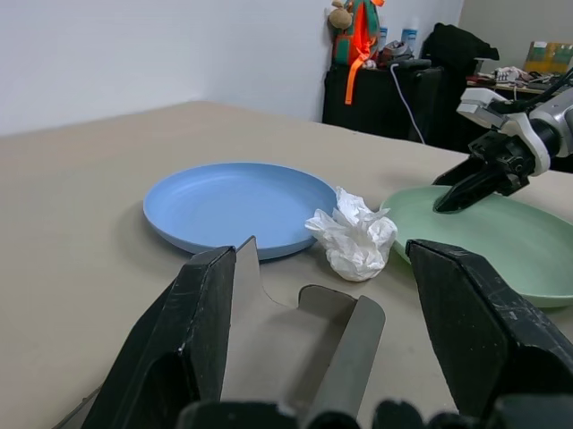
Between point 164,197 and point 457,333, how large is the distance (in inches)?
13.00

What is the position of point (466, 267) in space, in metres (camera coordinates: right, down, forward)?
(0.038, 0.011, 0.075)

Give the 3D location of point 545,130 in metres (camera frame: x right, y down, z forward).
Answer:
(0.253, -0.084, 0.341)

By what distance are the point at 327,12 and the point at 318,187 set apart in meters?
1.079

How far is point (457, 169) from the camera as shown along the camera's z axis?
401 millimetres

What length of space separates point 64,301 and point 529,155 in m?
0.420

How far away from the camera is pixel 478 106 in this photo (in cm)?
37.3

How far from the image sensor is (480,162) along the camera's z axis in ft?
1.252

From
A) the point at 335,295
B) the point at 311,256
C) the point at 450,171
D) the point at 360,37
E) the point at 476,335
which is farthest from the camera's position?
the point at 360,37

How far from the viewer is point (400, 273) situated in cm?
28.9

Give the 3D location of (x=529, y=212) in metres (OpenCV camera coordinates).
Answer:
(0.250, -0.004, 0.362)

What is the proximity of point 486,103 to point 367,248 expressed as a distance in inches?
9.01

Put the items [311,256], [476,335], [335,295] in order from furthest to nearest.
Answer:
[311,256] → [335,295] → [476,335]

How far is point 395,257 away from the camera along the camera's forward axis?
308mm

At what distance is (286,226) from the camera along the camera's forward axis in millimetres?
341

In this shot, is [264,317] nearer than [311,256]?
Yes

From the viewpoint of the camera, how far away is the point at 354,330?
202mm

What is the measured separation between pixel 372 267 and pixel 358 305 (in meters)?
0.056

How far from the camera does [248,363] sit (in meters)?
0.203

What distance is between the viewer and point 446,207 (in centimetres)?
37.5

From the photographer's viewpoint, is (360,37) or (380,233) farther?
(360,37)

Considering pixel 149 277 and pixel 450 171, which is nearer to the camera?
pixel 149 277

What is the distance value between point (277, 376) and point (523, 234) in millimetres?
297
